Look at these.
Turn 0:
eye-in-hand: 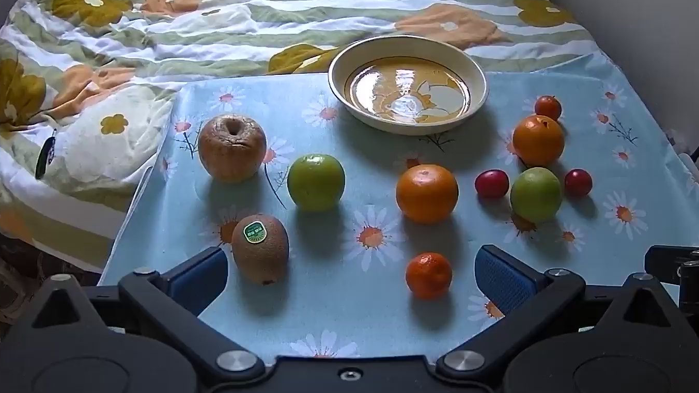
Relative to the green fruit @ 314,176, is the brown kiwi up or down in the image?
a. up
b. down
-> b
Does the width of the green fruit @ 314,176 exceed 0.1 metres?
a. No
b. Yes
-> a
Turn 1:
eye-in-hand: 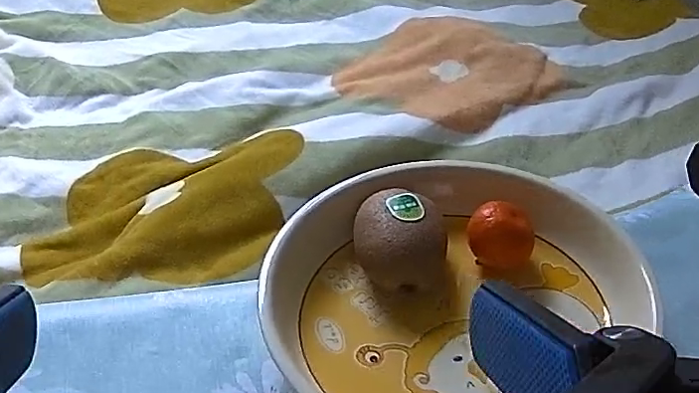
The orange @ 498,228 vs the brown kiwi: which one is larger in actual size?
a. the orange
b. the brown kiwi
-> b
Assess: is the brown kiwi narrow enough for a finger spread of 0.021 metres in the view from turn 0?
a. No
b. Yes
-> a
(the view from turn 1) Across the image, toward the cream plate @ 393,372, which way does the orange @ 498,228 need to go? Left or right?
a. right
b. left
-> b
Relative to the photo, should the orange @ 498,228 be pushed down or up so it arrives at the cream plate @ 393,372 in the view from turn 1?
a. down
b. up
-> a
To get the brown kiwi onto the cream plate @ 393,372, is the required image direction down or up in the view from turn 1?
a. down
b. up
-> a
